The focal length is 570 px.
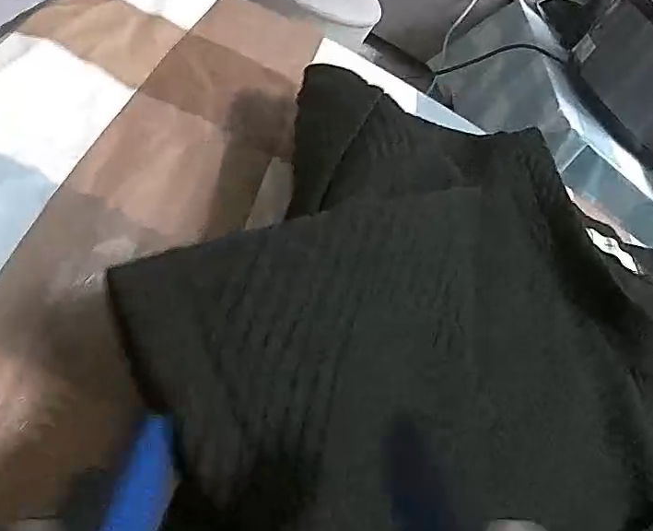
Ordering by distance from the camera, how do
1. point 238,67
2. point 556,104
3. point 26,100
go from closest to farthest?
1. point 26,100
2. point 238,67
3. point 556,104

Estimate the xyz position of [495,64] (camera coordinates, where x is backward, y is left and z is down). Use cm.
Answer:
(-114.3, -37.2, -43.4)

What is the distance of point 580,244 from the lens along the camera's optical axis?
313mm

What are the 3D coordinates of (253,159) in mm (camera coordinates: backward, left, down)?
(-259, 33, -49)

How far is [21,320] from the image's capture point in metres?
0.16

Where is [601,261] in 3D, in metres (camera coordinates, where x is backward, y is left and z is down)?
(-0.313, -0.165, -0.004)

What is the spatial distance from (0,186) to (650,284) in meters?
0.41

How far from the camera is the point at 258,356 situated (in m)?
0.16

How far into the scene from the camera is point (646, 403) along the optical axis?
0.28 meters

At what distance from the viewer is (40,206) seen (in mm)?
190

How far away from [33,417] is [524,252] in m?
0.25

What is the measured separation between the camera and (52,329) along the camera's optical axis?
0.17 meters

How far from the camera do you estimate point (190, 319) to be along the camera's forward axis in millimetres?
156

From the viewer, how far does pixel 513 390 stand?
233 mm

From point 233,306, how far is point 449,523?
97 millimetres

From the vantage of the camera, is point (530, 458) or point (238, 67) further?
point (238, 67)

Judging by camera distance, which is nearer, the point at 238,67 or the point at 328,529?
the point at 328,529

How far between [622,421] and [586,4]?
1.20 meters

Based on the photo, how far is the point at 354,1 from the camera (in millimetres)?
1190

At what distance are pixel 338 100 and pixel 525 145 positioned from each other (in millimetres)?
152

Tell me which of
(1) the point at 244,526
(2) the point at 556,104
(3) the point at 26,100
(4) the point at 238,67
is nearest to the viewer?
(1) the point at 244,526

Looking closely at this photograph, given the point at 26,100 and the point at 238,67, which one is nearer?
the point at 26,100

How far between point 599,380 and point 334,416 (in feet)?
0.59
